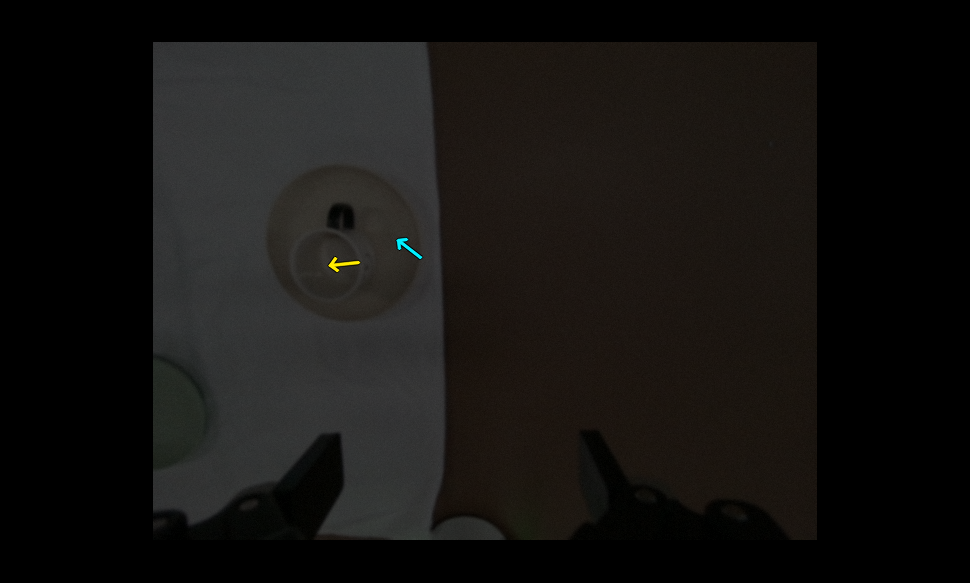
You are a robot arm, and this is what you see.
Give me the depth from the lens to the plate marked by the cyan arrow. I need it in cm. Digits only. 59.0
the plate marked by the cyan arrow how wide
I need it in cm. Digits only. 22.0
